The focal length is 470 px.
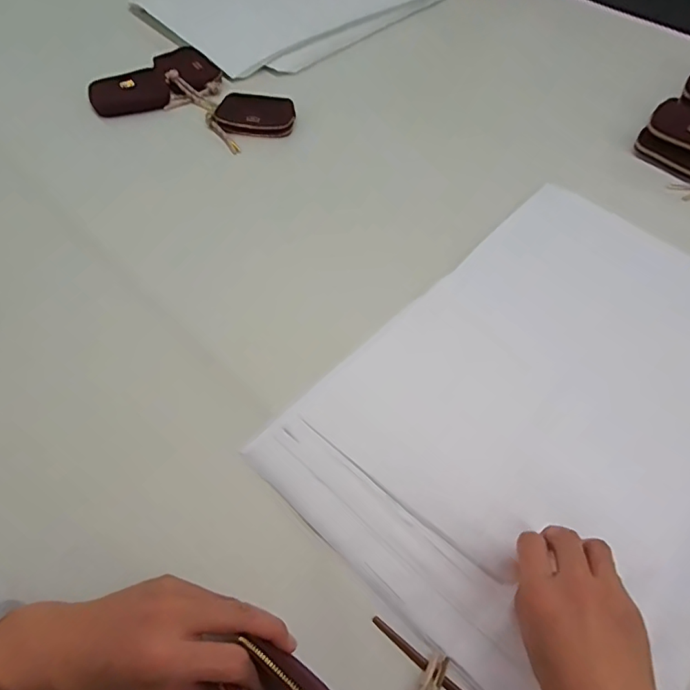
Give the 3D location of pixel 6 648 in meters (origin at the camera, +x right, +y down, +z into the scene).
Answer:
(-0.202, 0.182, 0.274)

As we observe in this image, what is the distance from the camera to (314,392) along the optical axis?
0.46 meters

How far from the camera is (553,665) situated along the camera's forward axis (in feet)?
0.95

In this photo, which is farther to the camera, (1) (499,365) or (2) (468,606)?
(1) (499,365)

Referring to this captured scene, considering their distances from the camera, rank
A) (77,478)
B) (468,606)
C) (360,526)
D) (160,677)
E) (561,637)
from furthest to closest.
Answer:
(77,478)
(360,526)
(468,606)
(561,637)
(160,677)

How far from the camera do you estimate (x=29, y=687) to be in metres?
0.26

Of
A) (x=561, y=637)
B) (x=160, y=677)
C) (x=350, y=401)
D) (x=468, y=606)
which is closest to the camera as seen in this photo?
(x=160, y=677)

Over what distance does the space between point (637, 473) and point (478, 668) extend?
24.6 cm

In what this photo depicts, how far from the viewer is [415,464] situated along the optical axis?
44.2 cm

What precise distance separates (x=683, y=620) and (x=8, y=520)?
620 millimetres

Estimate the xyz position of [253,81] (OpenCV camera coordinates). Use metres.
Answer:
(-0.151, -0.432, 0.779)

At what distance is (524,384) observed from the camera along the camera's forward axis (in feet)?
1.75

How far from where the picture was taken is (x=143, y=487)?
542 millimetres

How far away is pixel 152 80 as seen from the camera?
28.78 inches

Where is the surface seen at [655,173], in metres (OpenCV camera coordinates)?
(0.470, -0.259, 0.729)

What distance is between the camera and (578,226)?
628mm

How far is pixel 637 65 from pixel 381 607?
1114 mm

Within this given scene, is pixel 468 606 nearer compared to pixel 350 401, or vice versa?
pixel 468 606

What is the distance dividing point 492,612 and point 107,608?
0.905ft

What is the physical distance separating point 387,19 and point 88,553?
1.04 meters

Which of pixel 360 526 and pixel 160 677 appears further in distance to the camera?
pixel 360 526

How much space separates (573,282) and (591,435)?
20.7 centimetres

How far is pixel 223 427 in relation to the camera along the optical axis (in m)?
0.59
